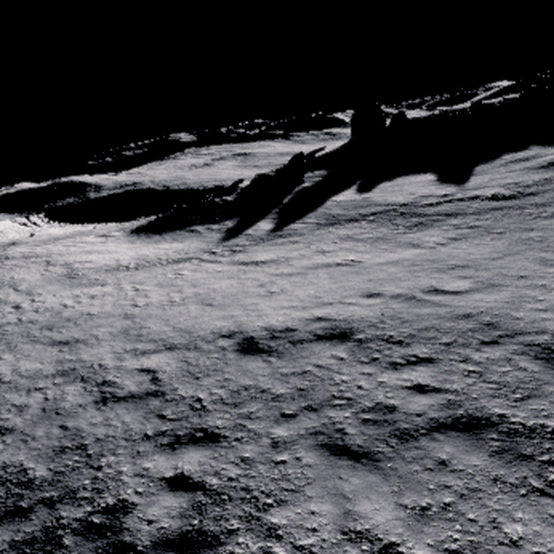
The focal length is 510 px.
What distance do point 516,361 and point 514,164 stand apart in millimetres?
23003

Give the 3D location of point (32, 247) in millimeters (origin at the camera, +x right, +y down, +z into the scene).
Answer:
(-13751, -1551, 29286)

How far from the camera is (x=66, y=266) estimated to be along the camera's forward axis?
884 inches

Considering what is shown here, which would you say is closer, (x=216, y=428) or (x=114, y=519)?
(x=114, y=519)

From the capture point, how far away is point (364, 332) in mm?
10975

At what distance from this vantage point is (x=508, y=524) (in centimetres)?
547

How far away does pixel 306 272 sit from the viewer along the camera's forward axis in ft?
54.5

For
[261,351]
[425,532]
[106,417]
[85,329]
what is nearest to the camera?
[425,532]

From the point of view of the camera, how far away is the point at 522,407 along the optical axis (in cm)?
739

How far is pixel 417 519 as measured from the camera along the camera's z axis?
228 inches

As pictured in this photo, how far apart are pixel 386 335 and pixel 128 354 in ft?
19.4

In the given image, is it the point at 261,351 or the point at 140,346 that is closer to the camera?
the point at 261,351

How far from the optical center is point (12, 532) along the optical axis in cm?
673

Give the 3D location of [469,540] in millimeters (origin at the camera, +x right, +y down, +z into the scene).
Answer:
(2098, 2880, 5373)

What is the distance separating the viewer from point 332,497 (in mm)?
6380

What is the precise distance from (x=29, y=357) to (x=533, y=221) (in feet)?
52.6

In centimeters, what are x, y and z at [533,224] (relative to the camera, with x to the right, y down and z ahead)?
(854, -167, 1699)

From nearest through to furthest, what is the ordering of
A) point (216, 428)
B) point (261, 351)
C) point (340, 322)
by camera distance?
point (216, 428), point (261, 351), point (340, 322)

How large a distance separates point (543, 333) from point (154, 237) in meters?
23.2

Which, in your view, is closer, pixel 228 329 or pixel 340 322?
pixel 340 322

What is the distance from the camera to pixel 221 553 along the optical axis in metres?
5.81

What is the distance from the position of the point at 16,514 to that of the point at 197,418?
116 inches

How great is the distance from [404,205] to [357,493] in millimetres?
20329
